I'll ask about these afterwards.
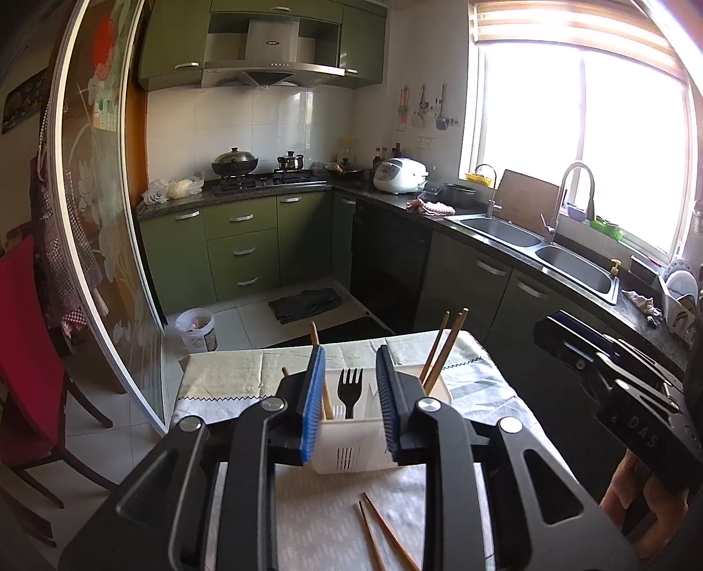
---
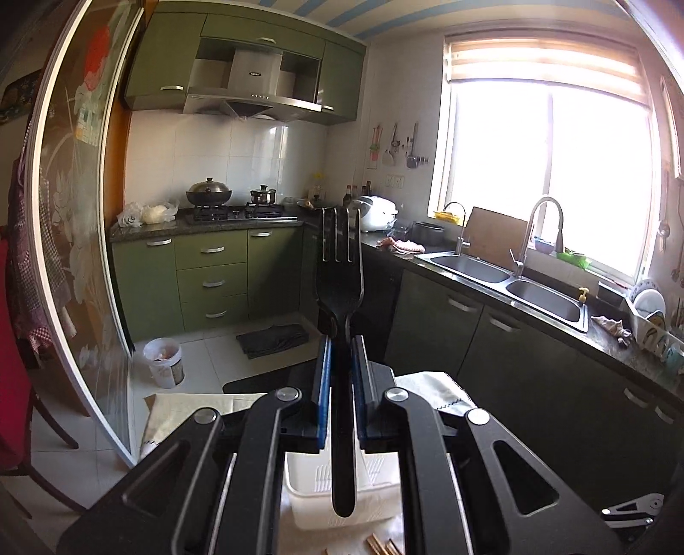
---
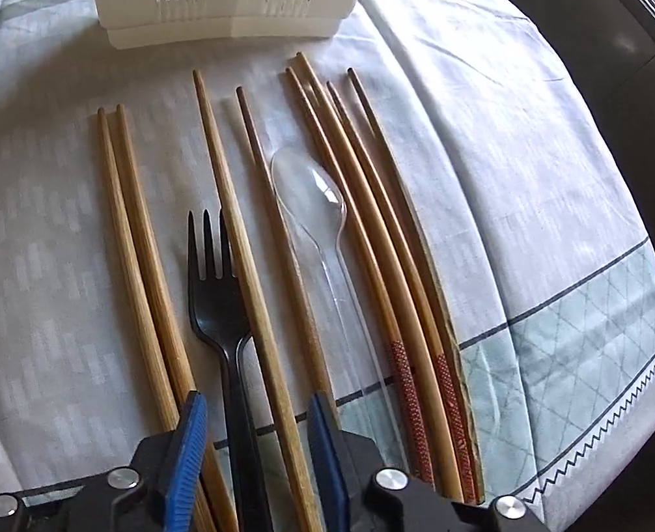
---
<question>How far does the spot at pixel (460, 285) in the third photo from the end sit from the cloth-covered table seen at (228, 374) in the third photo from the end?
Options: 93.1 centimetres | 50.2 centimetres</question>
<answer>93.1 centimetres</answer>
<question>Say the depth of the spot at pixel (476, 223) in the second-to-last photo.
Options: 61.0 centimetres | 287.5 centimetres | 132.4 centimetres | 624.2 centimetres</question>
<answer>132.4 centimetres</answer>
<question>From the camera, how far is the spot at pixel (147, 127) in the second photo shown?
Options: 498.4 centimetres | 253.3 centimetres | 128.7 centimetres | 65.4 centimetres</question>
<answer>128.7 centimetres</answer>
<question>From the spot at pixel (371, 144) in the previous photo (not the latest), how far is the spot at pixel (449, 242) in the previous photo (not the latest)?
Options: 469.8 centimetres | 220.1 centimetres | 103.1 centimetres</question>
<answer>103.1 centimetres</answer>
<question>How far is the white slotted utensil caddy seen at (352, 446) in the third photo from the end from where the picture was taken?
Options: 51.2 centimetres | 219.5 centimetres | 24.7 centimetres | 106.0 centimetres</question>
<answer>24.7 centimetres</answer>
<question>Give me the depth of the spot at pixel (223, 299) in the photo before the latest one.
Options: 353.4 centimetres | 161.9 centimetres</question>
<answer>161.9 centimetres</answer>
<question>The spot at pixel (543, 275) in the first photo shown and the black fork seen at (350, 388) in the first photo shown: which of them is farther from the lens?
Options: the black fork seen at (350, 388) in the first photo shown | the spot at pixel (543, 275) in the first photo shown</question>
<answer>the spot at pixel (543, 275) in the first photo shown</answer>
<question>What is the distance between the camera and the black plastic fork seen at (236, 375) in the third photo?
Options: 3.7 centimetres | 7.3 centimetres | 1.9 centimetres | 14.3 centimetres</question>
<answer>14.3 centimetres</answer>
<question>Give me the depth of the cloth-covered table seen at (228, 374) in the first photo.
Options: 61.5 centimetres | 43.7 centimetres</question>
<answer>43.7 centimetres</answer>
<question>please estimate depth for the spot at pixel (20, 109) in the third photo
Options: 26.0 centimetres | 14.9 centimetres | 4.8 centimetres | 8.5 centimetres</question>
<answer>14.9 centimetres</answer>
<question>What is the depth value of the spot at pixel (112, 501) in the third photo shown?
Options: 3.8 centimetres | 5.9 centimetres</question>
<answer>5.9 centimetres</answer>
